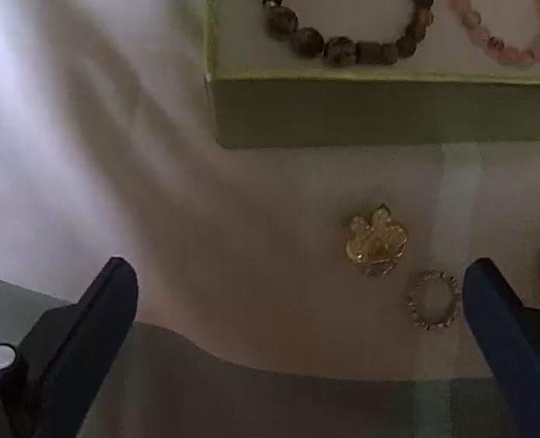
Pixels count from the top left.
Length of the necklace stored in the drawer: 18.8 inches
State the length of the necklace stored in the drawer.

18.8 inches

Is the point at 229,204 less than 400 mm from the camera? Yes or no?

Yes

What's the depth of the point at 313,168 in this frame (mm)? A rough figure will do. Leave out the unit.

166

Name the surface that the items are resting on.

They are on a pale cloth with a grey-green band.

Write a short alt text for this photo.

A robot gripper's view of jewelry lying in and near a green box.

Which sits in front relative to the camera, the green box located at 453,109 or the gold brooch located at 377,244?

green box

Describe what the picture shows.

Between two dark gripper fingers, a gold ornament and a small ring lie on pale fabric, with beaded bracelets in a green box above them.

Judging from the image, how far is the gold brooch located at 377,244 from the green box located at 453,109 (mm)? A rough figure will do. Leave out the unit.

59

